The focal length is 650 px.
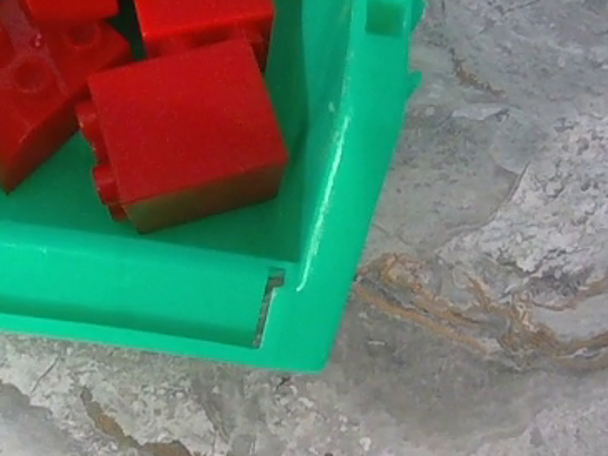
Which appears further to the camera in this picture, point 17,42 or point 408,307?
point 408,307

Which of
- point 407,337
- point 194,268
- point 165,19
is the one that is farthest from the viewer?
point 407,337

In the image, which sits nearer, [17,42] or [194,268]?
[194,268]

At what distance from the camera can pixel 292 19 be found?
0.620 feet

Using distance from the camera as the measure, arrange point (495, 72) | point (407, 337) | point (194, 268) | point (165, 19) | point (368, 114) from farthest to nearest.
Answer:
point (495, 72), point (407, 337), point (165, 19), point (194, 268), point (368, 114)

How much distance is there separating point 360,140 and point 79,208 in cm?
9.2

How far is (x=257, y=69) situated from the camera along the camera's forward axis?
0.493ft

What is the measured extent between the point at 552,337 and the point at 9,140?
0.492 ft

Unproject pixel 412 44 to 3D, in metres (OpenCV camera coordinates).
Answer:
(0.032, -0.054, 0.195)

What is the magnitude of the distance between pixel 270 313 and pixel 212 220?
0.160 feet

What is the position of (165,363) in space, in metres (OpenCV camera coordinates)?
(-0.036, 0.035, 0.166)

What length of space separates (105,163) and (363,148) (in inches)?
2.65

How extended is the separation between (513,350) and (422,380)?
0.03 metres

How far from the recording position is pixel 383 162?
109 millimetres

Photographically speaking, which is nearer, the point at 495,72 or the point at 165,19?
the point at 165,19

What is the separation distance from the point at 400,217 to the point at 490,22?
6.8 centimetres

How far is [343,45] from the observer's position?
11.2cm

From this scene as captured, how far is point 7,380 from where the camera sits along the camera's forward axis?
0.528 ft

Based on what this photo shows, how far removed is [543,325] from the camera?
180mm

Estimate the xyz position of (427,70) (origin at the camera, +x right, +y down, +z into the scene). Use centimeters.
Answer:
(3.6, -4.6, 19.4)

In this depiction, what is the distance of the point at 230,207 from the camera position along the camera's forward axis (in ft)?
0.55

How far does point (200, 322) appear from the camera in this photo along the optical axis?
13.4 cm

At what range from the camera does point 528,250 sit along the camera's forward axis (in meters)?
0.18
